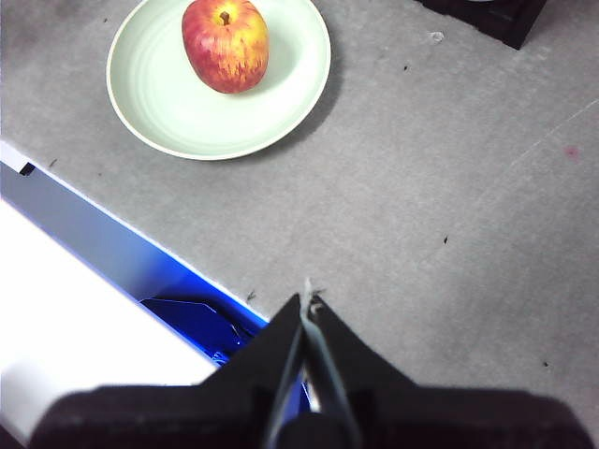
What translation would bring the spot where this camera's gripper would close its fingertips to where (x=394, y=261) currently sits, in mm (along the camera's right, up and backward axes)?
(70, -5, -205)

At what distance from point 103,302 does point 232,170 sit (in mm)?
150

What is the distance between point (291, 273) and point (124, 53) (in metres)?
0.253

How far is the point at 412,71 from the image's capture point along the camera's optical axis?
1.276 feet

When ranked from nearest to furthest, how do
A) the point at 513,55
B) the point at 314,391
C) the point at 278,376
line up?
the point at 278,376 → the point at 314,391 → the point at 513,55

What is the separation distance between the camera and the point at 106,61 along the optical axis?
411 millimetres

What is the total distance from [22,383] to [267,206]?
23.4 cm

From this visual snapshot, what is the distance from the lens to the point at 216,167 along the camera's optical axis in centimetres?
37.2

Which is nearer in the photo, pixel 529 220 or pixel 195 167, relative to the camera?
pixel 529 220

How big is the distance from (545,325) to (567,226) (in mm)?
82

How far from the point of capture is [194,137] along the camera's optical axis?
376 mm

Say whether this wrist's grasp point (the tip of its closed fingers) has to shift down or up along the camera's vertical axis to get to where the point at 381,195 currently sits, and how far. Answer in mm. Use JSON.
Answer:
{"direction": "up", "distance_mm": 49}

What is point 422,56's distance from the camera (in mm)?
393

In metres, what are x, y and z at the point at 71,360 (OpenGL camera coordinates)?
(-0.182, -0.106, -0.328)

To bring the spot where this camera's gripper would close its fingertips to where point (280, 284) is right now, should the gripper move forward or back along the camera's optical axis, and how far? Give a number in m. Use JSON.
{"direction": "forward", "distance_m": 0.205}

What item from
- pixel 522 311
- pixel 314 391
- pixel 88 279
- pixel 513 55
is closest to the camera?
pixel 314 391

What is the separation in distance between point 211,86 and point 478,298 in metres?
0.279

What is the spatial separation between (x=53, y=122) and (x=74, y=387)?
0.237 metres

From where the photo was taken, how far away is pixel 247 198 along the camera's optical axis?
0.362 m

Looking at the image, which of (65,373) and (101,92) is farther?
(101,92)

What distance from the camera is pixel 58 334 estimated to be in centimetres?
33.3

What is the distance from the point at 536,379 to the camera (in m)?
0.308

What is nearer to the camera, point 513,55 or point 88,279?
point 88,279

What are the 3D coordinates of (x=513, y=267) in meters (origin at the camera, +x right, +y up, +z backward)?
(0.161, -0.035, -0.332)

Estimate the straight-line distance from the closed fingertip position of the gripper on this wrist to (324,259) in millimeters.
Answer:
209

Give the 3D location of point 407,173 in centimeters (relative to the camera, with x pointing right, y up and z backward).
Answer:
(8.6, 4.2, -36.0)

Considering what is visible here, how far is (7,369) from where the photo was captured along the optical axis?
0.329m
